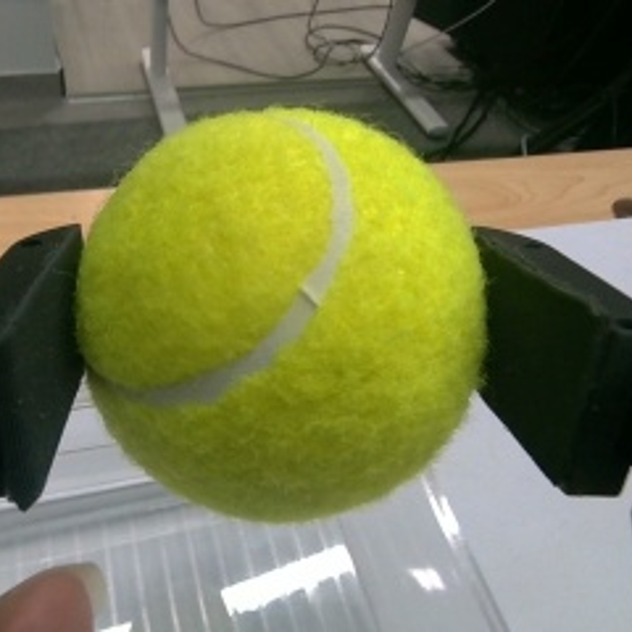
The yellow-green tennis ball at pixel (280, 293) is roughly 6.5 cm across.
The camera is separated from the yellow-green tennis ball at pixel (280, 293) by 7.8 cm.
